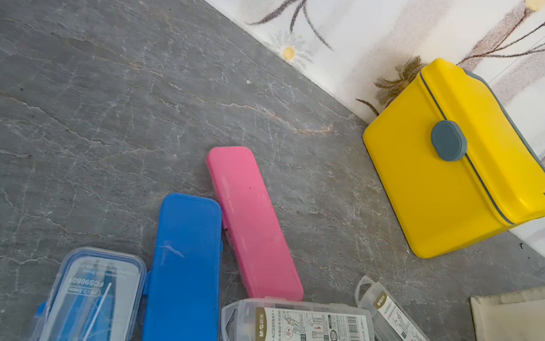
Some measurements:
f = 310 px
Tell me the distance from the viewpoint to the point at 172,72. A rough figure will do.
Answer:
35 cm.
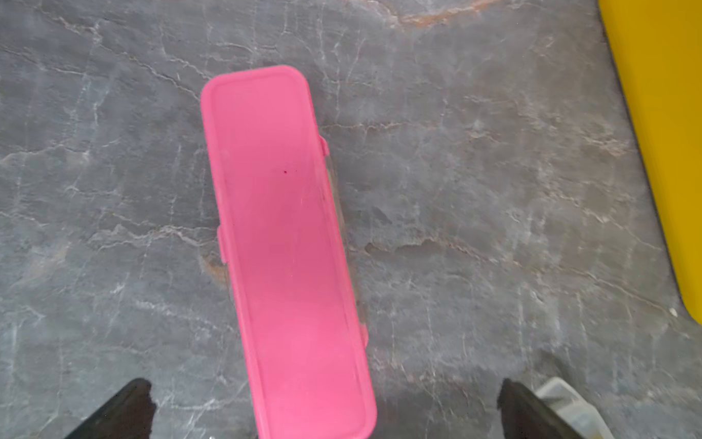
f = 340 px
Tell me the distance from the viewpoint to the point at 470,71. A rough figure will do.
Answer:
19 cm.
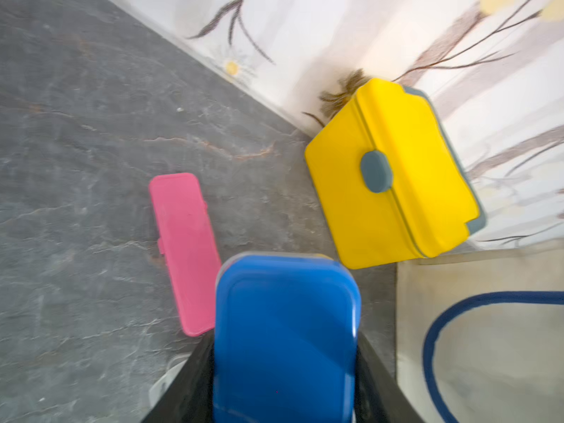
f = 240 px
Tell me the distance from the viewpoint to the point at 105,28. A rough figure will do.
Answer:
28 cm.
